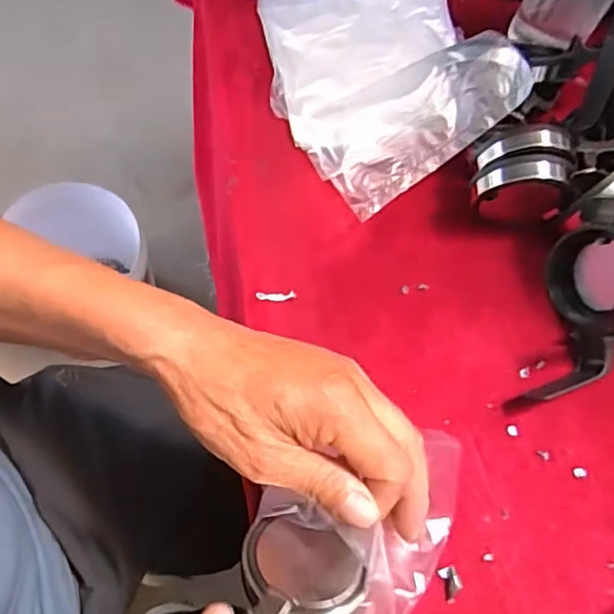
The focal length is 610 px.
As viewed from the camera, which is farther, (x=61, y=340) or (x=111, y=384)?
(x=111, y=384)

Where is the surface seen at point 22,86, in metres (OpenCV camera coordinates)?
(-0.722, -0.558, 1.482)

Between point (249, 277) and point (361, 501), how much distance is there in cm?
23.4

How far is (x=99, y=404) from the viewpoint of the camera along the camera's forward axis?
1.631 ft

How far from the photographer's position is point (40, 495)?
45.5cm

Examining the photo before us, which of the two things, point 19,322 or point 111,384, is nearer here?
point 19,322

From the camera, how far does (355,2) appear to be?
619 mm

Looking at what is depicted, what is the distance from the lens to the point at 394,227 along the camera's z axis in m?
0.521

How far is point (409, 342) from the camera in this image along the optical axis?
0.477 m

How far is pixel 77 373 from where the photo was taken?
0.525m

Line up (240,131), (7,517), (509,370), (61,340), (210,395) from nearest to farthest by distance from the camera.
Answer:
(210,395), (61,340), (7,517), (509,370), (240,131)

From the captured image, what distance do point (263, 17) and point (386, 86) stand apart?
0.498ft

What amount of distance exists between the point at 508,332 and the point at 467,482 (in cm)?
12.2

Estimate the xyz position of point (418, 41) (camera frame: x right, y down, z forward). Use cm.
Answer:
(9.5, -23.6, 59.5)

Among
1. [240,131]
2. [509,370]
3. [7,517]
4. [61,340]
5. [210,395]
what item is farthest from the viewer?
[240,131]

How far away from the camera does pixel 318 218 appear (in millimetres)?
516

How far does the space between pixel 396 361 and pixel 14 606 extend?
1.036 feet

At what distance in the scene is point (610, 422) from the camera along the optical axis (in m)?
0.470

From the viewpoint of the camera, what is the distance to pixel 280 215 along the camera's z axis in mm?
512

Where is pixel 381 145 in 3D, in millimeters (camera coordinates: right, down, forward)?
(57, -131, 530)

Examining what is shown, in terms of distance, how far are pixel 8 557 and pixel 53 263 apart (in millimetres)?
204

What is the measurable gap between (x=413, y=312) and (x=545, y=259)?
0.362 feet

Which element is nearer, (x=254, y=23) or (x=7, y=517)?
(x=7, y=517)
